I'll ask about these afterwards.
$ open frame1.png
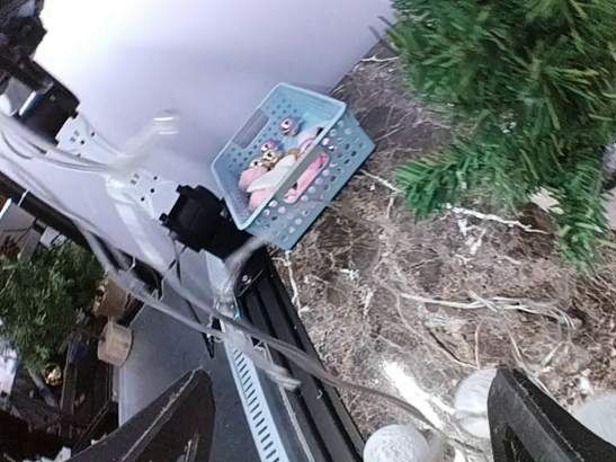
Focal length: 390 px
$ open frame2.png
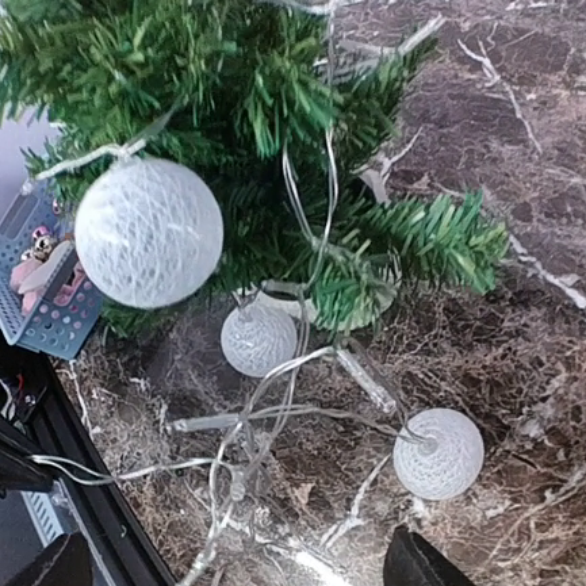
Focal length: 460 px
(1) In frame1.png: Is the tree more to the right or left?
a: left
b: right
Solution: b
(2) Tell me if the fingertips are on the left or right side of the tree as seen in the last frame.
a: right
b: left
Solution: a
